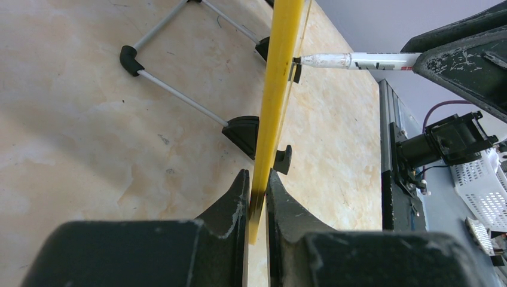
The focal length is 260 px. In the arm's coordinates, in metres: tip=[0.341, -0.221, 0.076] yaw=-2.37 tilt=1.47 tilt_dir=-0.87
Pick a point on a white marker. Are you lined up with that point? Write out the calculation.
White marker: pixel (353, 61)
Going straight down, the gripper lands at: (202, 209)
Error right in the picture ~ 0.025 m
Error up in the picture ~ 0.058 m
Picture right, in the arm's axes = (cos(yaw), sin(yaw)) = (cos(-2.37), sin(-2.37)) = (-0.717, -0.697)
Picture up, in the arm's axes = (-sin(yaw), cos(yaw)) = (0.697, -0.717)
Move = error right * picture right + error up * picture up = 0.025 * (-0.717, -0.697) + 0.058 * (0.697, -0.717) = (0.023, -0.059) m
New position = tip + move = (0.341, -0.221) + (0.023, -0.059) = (0.364, -0.280) m
Distance to move = sqrt(0.023**2 + (-0.059)**2) = 0.063 m
Lined up (within 0.02 m)? 0.063 >= 0.02, so no
